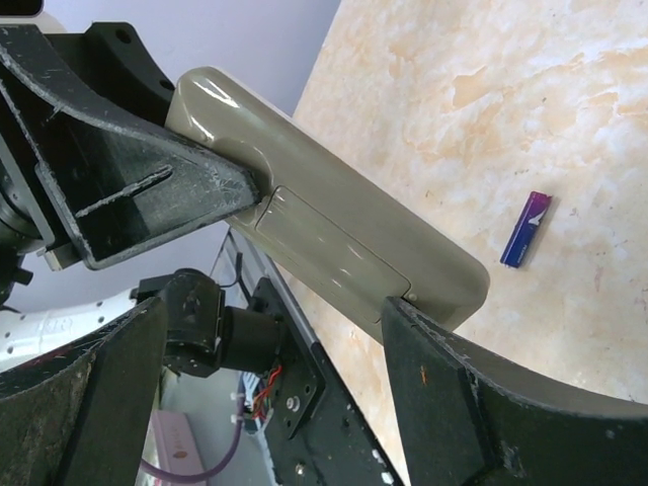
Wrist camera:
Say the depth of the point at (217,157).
about 14.6 cm
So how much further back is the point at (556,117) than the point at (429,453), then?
about 15.9 cm
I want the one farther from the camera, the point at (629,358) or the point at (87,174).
the point at (629,358)
